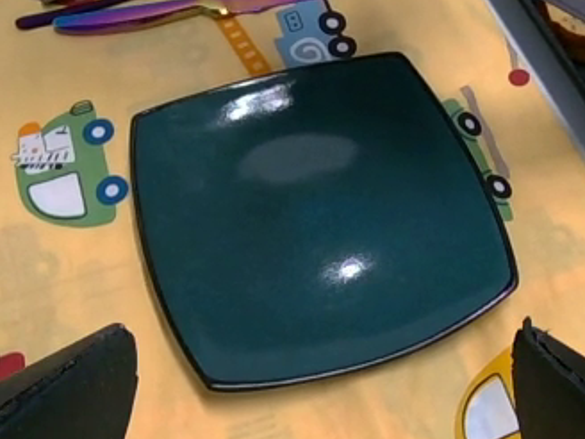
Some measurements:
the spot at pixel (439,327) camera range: 34.4 cm
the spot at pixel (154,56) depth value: 45.9 cm
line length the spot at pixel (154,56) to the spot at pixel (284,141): 11.6 cm
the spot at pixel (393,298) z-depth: 35.4 cm
